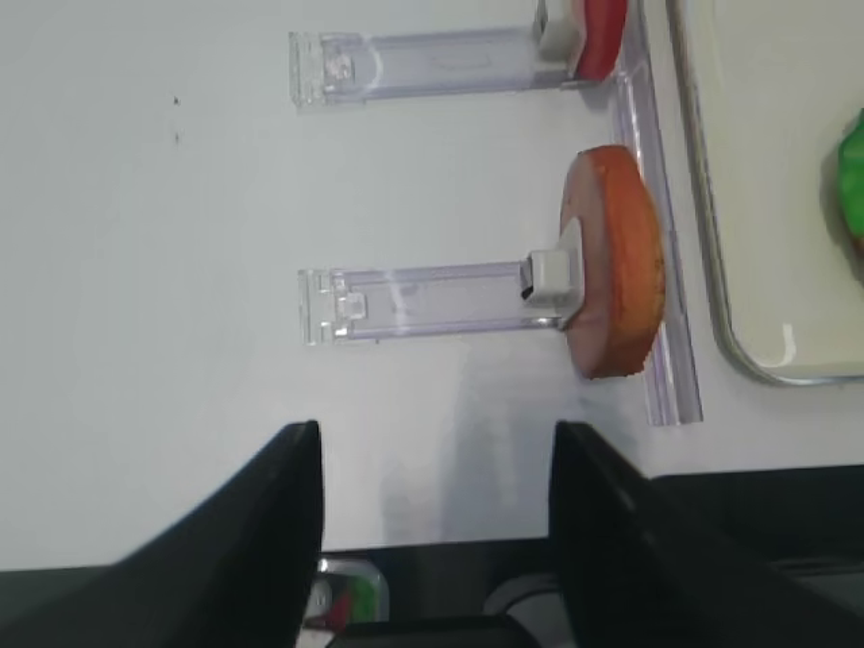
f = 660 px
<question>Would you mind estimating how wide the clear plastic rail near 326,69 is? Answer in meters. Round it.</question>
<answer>0.03 m.</answer>
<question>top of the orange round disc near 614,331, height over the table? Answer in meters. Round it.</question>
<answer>0.10 m.</answer>
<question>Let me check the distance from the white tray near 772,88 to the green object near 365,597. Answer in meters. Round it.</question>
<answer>0.32 m.</answer>
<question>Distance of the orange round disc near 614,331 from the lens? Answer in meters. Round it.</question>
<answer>0.24 m.</answer>
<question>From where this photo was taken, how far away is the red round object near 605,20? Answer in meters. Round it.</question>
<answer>0.29 m.</answer>
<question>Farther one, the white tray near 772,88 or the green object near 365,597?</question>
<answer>The white tray.</answer>
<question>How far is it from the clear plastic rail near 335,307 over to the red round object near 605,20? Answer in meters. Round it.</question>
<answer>0.18 m.</answer>
